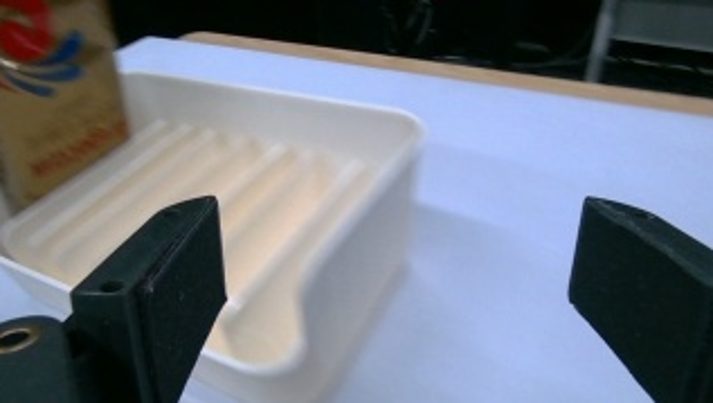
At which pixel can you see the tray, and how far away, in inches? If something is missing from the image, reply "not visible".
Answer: (352, 217), 7.4 inches
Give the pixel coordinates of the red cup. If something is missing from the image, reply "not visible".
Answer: not visible
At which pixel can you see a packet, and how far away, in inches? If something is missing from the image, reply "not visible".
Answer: (37, 73), 9.6 inches
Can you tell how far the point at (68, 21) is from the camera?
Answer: 9.8 inches
